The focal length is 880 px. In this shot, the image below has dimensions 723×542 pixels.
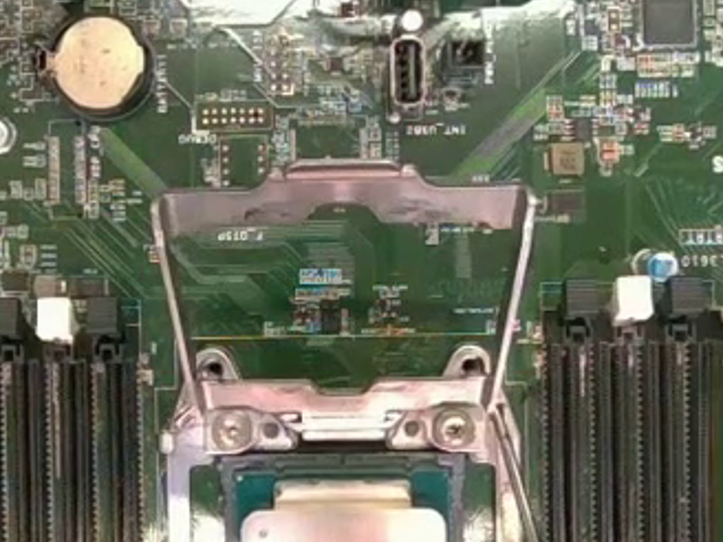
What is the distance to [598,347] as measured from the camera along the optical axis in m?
0.19

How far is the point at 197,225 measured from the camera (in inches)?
5.59

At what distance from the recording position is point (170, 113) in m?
0.19

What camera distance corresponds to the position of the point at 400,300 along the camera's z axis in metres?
0.19

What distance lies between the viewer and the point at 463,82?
191 mm

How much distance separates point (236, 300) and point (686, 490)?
10.4 centimetres

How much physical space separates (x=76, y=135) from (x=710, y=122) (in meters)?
0.14

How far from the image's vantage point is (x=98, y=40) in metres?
0.18

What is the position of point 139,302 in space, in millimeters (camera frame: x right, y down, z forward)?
(-48, 7, 187)

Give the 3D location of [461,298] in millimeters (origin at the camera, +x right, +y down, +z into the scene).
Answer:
(21, 6, 190)

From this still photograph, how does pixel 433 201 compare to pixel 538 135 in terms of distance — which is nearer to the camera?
pixel 433 201

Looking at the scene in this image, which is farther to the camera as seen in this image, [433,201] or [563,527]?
[563,527]

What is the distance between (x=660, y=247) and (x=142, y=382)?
115 millimetres

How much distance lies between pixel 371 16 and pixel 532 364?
8.3 cm

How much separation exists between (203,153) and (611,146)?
88mm

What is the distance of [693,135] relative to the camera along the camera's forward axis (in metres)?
0.19

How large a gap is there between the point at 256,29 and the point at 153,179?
0.04 m

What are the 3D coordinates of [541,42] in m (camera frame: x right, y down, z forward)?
(0.038, -0.049, 0.192)

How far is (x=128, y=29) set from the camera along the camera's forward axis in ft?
0.60

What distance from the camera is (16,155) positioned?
0.19 metres
